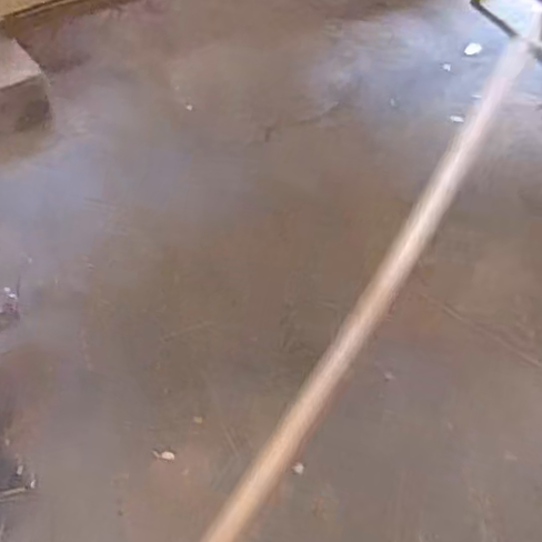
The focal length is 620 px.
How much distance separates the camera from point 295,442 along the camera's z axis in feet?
1.31

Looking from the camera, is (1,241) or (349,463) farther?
(1,241)

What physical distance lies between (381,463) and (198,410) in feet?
1.44

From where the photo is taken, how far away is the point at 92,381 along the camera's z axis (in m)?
1.53

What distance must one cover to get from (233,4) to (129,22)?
411mm

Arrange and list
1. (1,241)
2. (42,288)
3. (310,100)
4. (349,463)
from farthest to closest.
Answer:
(310,100) → (1,241) → (42,288) → (349,463)

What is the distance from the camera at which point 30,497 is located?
1.32m

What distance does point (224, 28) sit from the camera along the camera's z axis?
2506mm

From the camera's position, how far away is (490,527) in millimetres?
1346

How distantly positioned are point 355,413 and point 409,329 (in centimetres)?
31.3

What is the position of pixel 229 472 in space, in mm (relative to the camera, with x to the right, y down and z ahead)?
(-99, 454, 1359)

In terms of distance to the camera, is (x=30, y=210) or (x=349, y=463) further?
(x=30, y=210)

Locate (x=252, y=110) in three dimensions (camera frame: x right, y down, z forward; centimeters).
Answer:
(-8.8, -58.9, 238.3)

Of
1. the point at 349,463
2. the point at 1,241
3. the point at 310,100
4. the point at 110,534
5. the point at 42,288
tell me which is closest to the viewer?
the point at 110,534

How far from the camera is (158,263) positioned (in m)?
1.67

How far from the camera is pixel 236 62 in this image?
2.58 meters

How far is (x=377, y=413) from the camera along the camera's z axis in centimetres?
157.0

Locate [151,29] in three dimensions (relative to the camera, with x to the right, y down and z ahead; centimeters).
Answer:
(-48.7, -94.4, 247.5)

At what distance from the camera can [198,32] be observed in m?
2.49

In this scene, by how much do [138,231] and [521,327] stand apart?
1.04 meters

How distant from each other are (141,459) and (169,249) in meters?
0.57

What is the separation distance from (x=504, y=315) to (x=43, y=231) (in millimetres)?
1334
